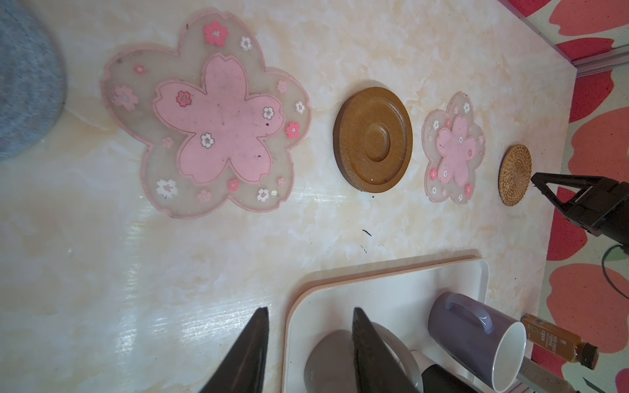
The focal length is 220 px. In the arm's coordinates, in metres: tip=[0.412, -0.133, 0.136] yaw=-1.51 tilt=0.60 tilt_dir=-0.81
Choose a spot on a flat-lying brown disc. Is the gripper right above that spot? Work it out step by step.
Flat-lying brown disc: at (372, 126)
Going straight down, the gripper lands at: (249, 239)
Error right in the image: about 0.137 m
Error up in the image: about 0.105 m
Image right, in the arm's axes = (cos(yaw), sin(yaw)) = (cos(-1.51), sin(-1.51)) = (0.061, -0.998)
Image up, in the arm's axes = (-sin(yaw), cos(yaw)) = (0.998, 0.061)
Move = error right * image right + error up * image up = 0.137 * (0.061, -0.998) + 0.105 * (0.998, 0.061) = (0.113, -0.130) m
Goal = tip + move = (0.412, -0.133) + (0.113, -0.130) = (0.525, -0.263) m
Length of the move = sqrt(0.113^2 + (-0.130)^2) = 0.172 m
Lined up (within 0.02 m)? 0.172 >= 0.02, so no
